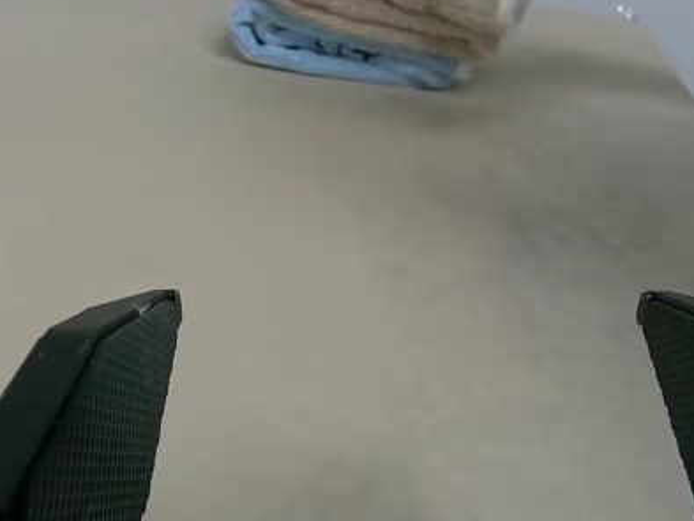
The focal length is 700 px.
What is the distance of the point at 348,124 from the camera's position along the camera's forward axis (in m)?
0.390

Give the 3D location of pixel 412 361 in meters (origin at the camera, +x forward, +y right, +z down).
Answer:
(0.224, 0.021, 0.033)

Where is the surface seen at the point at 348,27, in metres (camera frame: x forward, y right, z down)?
(0.441, 0.001, -0.149)

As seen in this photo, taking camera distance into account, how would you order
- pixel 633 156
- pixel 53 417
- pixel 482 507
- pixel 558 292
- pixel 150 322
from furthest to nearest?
1. pixel 633 156
2. pixel 558 292
3. pixel 482 507
4. pixel 150 322
5. pixel 53 417

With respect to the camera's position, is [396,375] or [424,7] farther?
[424,7]

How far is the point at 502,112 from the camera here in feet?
1.415

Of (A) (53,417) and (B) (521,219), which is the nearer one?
(A) (53,417)

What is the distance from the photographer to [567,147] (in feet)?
1.303

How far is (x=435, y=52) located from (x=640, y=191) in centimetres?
15.7

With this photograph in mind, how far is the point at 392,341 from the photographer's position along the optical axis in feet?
0.756

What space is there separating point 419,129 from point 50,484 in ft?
1.152

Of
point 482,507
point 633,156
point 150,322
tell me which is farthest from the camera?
point 633,156

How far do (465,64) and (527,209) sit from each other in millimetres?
168

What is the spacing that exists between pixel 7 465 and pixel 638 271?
11.02 inches

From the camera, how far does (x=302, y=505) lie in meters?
0.171

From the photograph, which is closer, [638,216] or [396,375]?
[396,375]

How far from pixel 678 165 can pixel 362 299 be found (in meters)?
0.246

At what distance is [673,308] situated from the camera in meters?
0.095

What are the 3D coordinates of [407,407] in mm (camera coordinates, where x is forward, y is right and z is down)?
(207, 18, 44)

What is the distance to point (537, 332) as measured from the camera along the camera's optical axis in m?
0.247

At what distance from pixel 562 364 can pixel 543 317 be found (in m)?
0.025

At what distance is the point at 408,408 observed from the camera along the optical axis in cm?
20.6

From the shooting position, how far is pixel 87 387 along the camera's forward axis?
0.071m
